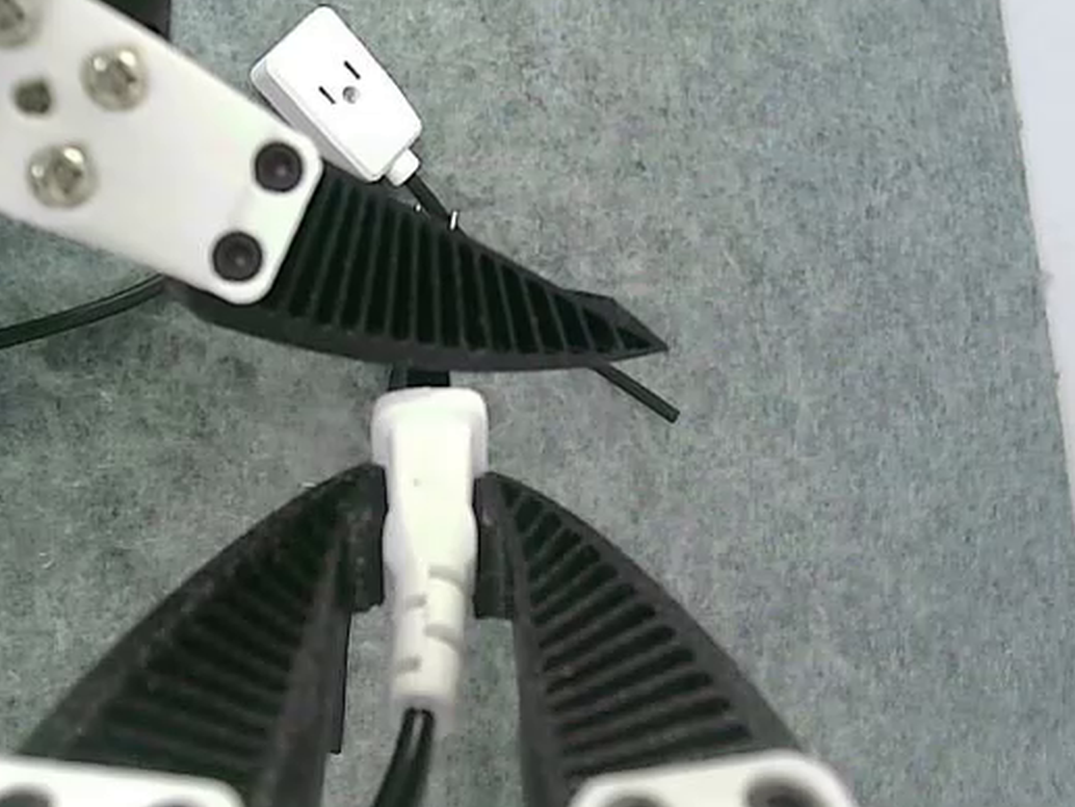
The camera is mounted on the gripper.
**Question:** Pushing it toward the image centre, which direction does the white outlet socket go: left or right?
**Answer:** right

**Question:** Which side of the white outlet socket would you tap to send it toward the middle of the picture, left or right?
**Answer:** left

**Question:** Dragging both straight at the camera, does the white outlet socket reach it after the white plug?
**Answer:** yes

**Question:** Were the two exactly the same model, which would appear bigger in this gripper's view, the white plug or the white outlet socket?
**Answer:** the white plug

